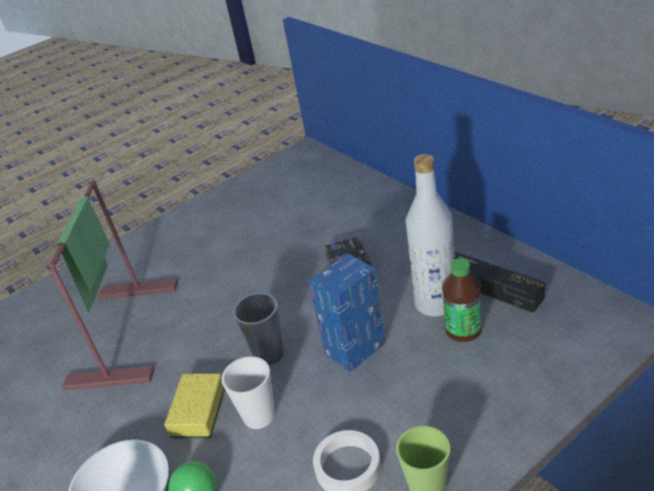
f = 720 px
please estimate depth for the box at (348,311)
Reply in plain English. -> Measured from the camera, the box at (348,311) is 112.6 cm away.
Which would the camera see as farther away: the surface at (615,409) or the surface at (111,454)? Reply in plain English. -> Measured from the camera, the farther of the surface at (615,409) and the surface at (111,454) is the surface at (615,409).
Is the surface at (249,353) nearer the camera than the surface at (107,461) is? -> nope
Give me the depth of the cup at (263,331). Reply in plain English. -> The cup at (263,331) is at a depth of 117.6 cm.
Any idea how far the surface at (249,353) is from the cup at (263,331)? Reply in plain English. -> The distance separating the surface at (249,353) and the cup at (263,331) is roughly 10.8 cm.
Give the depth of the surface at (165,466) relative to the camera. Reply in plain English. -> The picture puts the surface at (165,466) at a depth of 105.2 cm.
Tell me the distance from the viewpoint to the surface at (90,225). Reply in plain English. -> Looking through the camera, the surface at (90,225) is about 124.2 cm away.
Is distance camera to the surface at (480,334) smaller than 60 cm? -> nope
